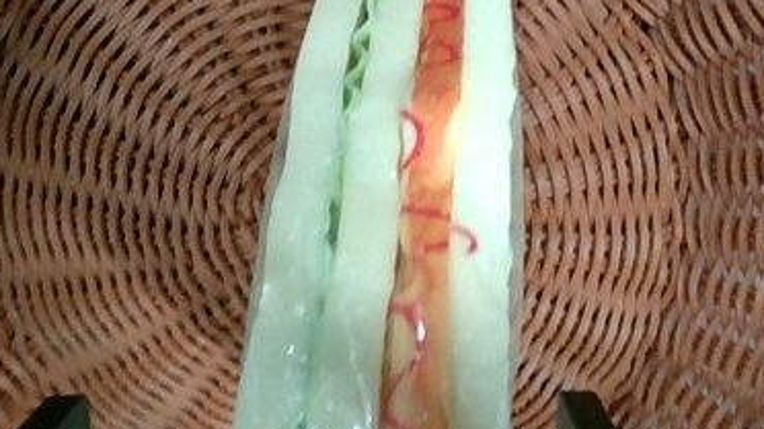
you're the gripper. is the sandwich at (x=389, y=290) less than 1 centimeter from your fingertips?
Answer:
No
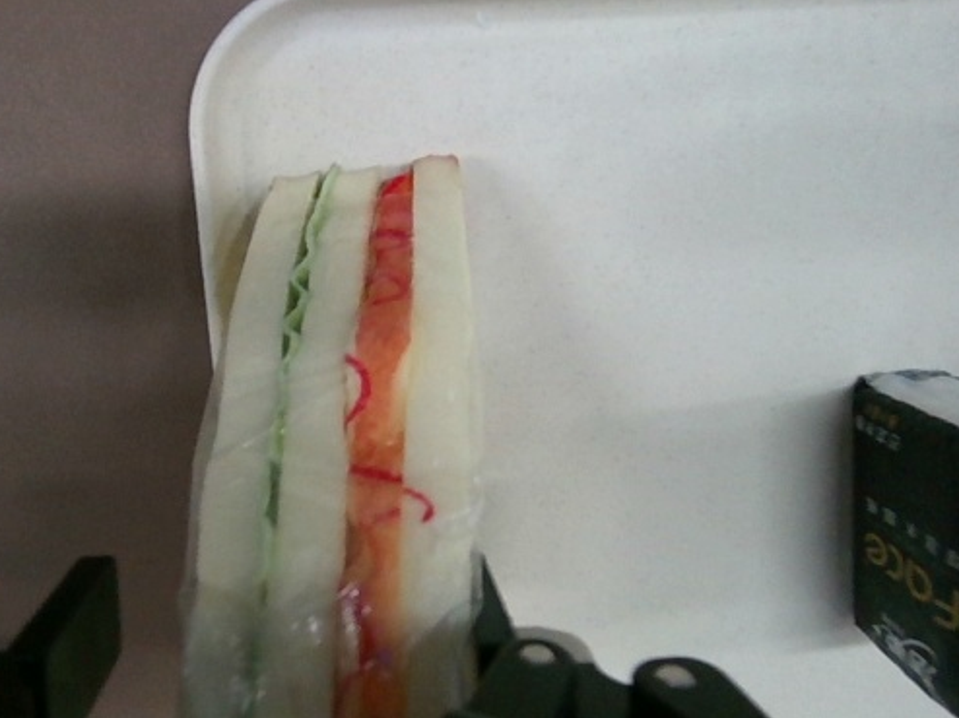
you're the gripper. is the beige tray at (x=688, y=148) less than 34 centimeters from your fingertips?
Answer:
Yes
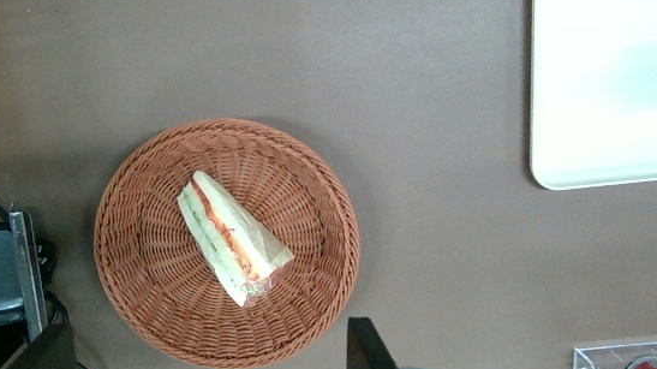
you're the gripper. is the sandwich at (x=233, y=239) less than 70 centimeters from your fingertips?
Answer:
Yes
